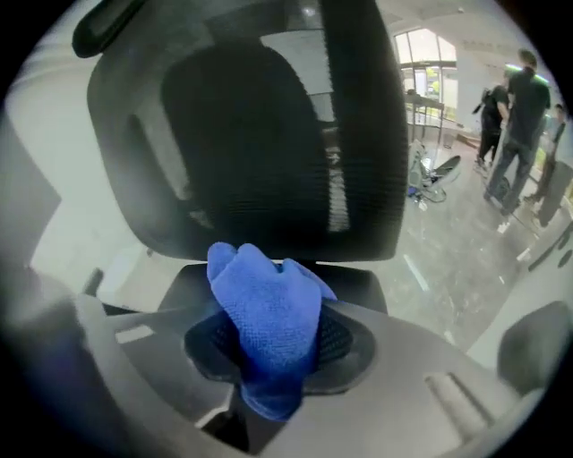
depth of the surface at 221,149 ... 4.3 in
more distant of the surface at 161,178 / the surface at 166,274 ... the surface at 166,274
depth at the surface at 168,262 ... 42.0 in
the surface at 166,274 to the surface at 239,179 dist ... 45.4 in
the surface at 239,179 z distance from camera ... 5.1 in
the surface at 227,134 observed depth ... 3.9 in
distance camera to the surface at 177,264 ... 40.1 in
straight-line distance the surface at 177,264 to the surface at 227,134 ... 53.6 in
